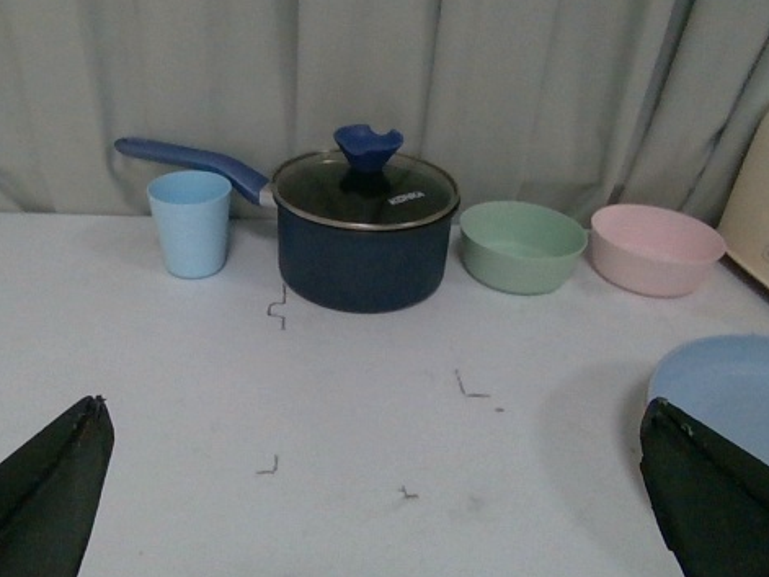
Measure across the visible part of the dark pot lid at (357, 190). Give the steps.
Actual span ≈ 16.2 cm
Edge pixels: (274, 186), (457, 195)
Span in pixels = √((457 - 274)² + (195 - 186)²) = 183 px
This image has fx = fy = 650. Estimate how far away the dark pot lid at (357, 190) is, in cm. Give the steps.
Depth = focal length × actual span / span in pixels = 650 × 16.2 / 183 = 57.5 cm
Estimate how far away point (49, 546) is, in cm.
8.2
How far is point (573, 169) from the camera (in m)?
0.677
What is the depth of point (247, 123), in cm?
65.2
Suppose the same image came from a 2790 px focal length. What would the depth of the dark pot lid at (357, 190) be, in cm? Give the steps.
Depth = focal length × actual span / span in pixels = 2790 × 16.2 / 183 = 247.0 cm
